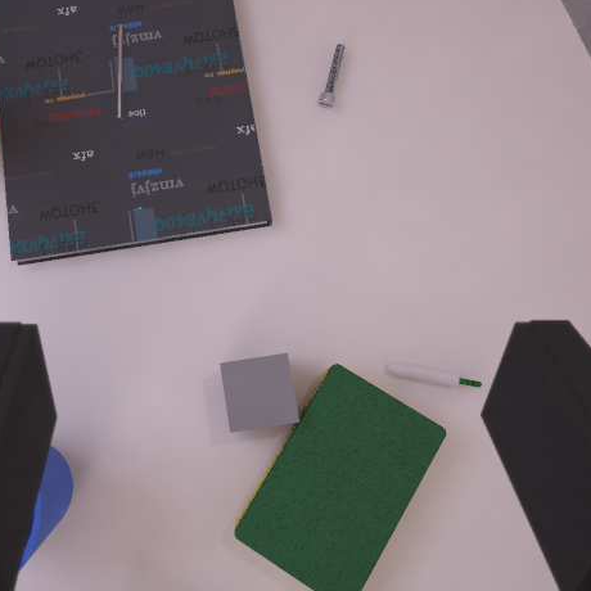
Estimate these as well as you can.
Tell the distance of the fingers tips to the bolt. (Unit: millimetres)
339
which way to nudge the arm for the book, left or right
left
What's the spacing between the jaw tips and the cube at x=258, y=392, in millimetres?
245
In the left-right direction, how far is the sponge at x=339, y=483 from the fingers, in millimetres? Positive means left.
-59
The gripper must shift which way to line up with the driver bit, left or right?
left
Is the spot at x=555, y=71 sitting left or right of the fingertips?
right
